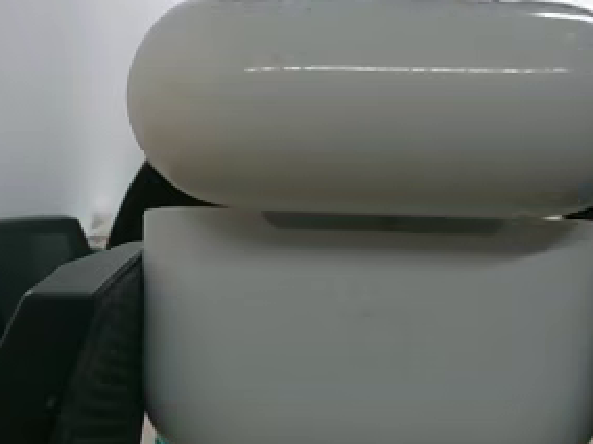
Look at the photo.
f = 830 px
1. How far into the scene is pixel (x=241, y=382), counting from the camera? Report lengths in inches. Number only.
3.4
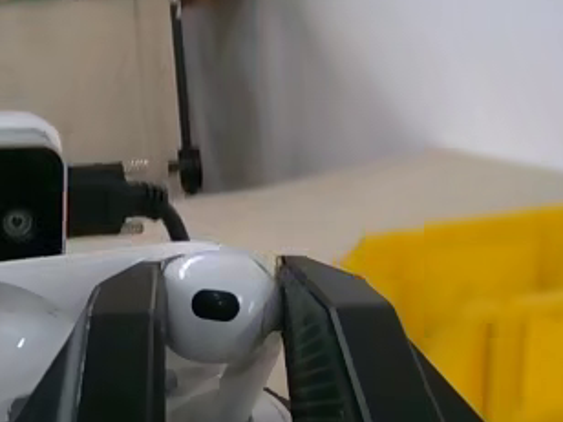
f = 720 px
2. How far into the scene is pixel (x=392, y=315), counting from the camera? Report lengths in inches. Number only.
3.1
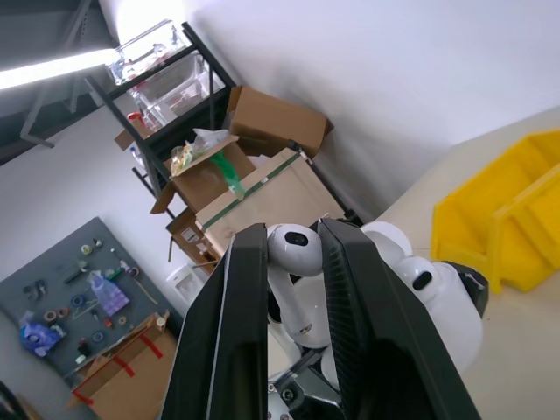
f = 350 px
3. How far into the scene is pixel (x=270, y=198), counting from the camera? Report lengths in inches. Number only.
38.9
